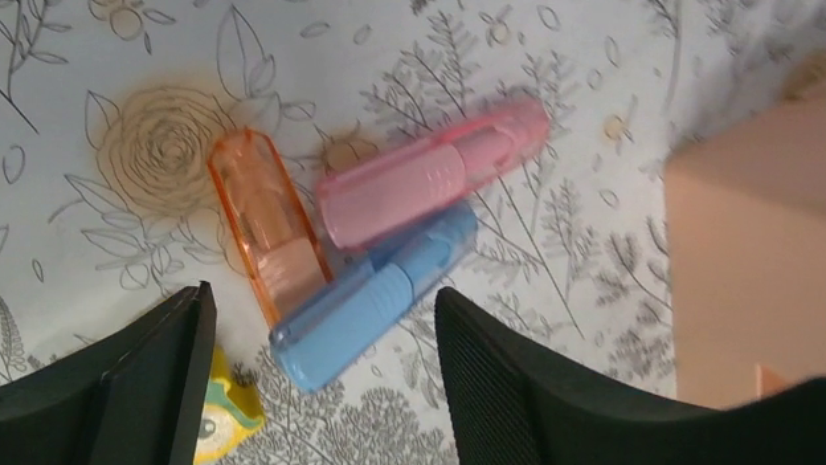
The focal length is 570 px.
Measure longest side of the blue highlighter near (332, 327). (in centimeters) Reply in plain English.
Probably 8.5 cm.
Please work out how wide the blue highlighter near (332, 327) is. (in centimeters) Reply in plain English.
2.3 cm, roughly.
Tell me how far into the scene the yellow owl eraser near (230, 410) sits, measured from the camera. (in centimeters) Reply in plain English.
Roughly 18.6 cm.
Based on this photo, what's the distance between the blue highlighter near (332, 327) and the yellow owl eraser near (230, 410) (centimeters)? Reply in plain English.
That's roughly 4.5 cm.
